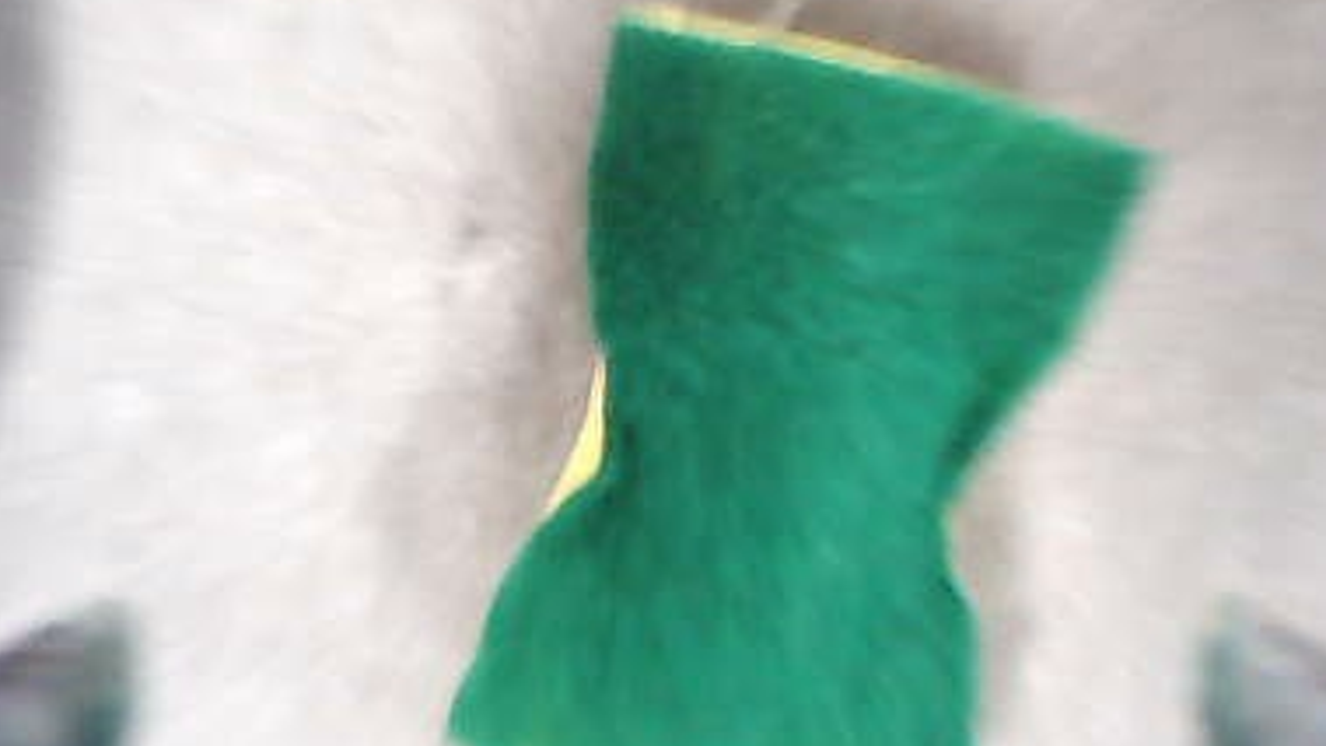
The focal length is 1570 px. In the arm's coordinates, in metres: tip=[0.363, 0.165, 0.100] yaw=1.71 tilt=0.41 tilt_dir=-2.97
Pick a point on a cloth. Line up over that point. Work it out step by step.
Cloth: pixel (802, 439)
Where the gripper would land: (674, 564)
Error right in the image ≈ 0.015 m
Error up in the image ≈ 0.016 m
Image right, in the arm's axes = (cos(yaw), sin(yaw)) = (cos(1.71), sin(1.71)) = (-0.139, 0.990)
Image up, in the arm's axes = (-sin(yaw), cos(yaw)) = (-0.990, -0.139)
Move = error right × image right + error up × image up = 0.015 × (-0.139, 0.990) + 0.016 × (-0.990, -0.139) = (-0.018, 0.013) m
Target = tip + move = (0.363, 0.165) + (-0.018, 0.013) = (0.345, 0.178) m
Length of the move = √((-0.018)² + 0.013²) = 0.022 m
Lined up before moving (within 0.02 m)? 0.022 ≥ 0.02, so no
